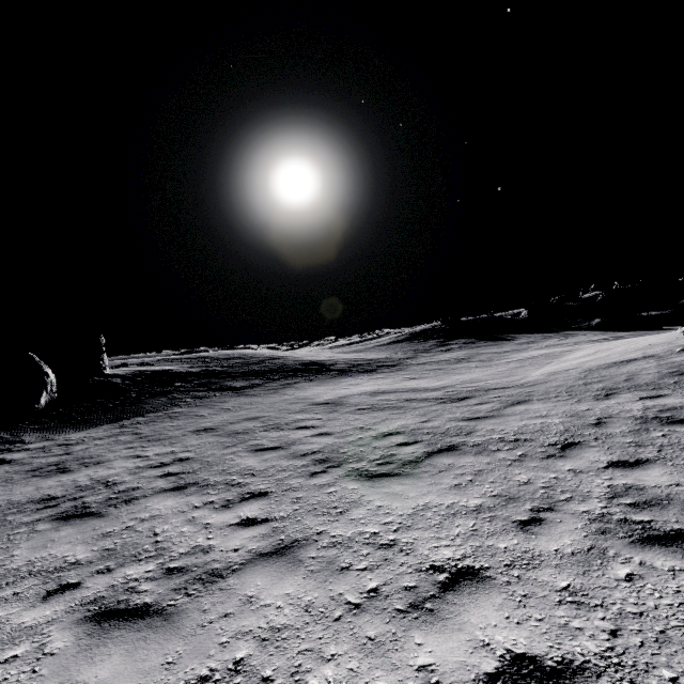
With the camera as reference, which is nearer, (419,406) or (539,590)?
(539,590)

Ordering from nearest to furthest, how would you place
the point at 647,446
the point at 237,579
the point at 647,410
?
the point at 237,579 → the point at 647,446 → the point at 647,410

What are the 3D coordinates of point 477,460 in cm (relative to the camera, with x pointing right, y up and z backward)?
(253, -221, -640)

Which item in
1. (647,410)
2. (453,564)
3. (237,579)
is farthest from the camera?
(647,410)

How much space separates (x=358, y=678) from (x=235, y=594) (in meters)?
1.73

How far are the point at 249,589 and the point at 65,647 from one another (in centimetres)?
172

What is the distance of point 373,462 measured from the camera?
7.34 m

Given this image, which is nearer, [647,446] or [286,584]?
[286,584]

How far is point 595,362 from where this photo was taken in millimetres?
13156

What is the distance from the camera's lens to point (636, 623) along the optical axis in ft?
8.57

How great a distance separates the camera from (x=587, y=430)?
677cm

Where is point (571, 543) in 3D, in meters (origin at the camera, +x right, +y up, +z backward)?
(2.45, -2.15, -3.65)

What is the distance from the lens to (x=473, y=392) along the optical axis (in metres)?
12.8

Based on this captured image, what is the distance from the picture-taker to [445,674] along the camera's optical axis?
2.45 meters

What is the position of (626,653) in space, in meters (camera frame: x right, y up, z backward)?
(2.00, -2.18, -2.40)

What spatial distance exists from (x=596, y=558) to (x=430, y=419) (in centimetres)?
668

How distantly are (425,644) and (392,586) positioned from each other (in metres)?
0.74

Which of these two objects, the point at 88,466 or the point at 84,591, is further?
the point at 88,466

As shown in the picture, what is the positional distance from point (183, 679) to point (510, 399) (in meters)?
10.5

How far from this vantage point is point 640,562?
3223 millimetres

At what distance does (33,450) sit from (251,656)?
576 inches

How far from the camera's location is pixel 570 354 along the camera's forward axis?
691 inches

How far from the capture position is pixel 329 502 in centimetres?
563
